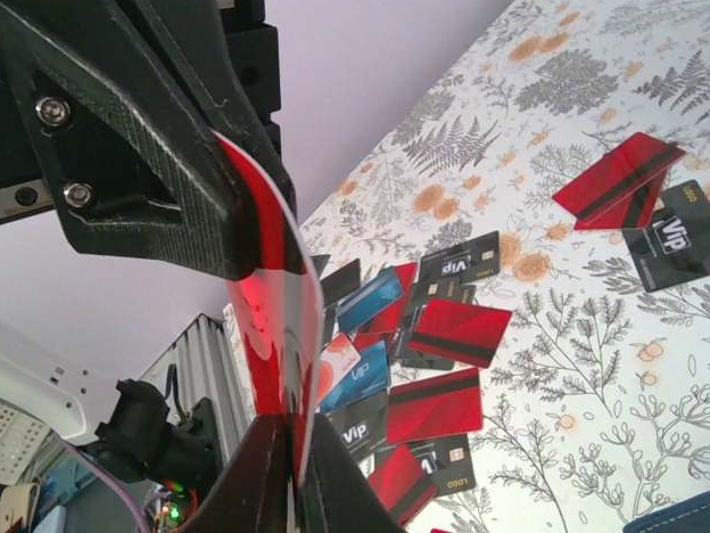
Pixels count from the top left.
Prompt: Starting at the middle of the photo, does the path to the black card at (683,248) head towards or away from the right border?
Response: towards

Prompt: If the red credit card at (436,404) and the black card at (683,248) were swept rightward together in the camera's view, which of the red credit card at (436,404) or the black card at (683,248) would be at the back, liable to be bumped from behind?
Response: the red credit card

